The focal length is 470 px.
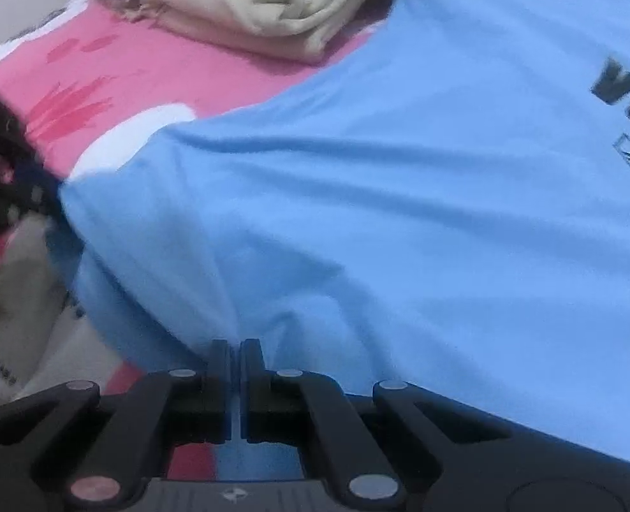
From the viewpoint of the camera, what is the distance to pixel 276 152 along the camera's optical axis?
0.863 feet

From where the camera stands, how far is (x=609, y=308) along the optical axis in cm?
17.3

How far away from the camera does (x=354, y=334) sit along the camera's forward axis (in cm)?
18.2

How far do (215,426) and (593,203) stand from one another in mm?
213

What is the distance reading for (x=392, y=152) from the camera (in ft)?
0.799

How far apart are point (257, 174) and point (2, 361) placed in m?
0.174

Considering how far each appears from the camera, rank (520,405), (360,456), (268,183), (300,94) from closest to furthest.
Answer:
(360,456) → (520,405) → (268,183) → (300,94)

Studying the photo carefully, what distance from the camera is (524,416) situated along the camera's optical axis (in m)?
0.152

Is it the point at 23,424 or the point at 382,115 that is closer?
the point at 23,424

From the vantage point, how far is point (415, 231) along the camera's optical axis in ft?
0.706

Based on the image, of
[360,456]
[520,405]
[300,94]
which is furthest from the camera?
[300,94]

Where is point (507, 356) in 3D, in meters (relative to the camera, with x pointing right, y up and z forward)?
(0.075, -0.038, 0.169)

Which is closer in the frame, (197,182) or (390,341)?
(390,341)

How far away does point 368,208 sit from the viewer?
228 millimetres

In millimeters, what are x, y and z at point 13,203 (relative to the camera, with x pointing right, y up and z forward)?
(-144, 25, 194)

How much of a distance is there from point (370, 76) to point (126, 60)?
0.806 feet

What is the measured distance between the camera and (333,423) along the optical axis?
0.078 meters

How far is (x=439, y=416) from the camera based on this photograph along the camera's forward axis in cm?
8.2

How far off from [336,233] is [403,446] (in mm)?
149

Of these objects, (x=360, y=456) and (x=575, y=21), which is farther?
(x=575, y=21)

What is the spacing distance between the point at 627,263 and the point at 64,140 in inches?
15.10

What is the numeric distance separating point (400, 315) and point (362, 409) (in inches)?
3.85

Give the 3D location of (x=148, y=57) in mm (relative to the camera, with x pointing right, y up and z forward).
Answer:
(-148, 184, 390)
